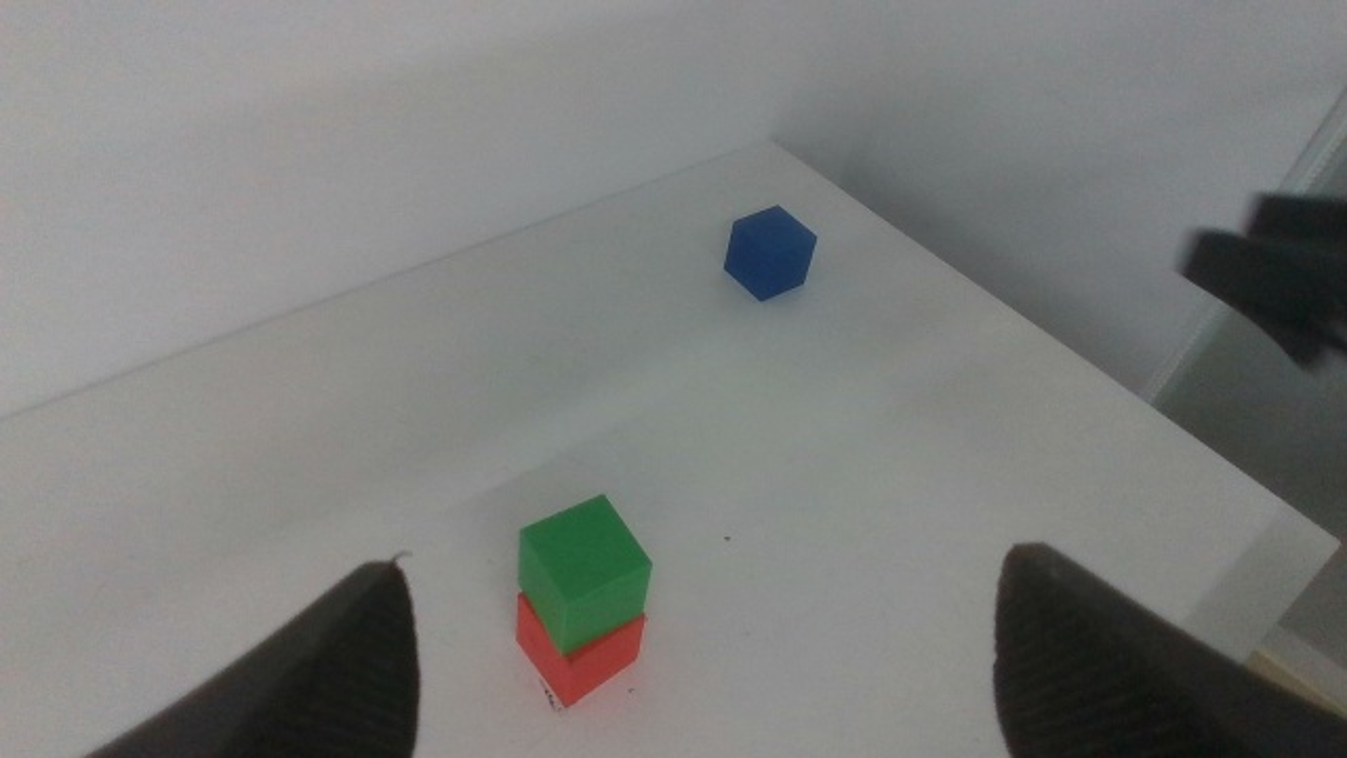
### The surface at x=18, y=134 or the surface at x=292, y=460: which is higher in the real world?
the surface at x=18, y=134

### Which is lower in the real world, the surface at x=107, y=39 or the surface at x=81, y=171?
the surface at x=81, y=171

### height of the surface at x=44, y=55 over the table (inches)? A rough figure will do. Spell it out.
nine inches

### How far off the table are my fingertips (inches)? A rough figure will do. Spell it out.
sixteen inches

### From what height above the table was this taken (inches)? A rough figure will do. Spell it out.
twenty inches

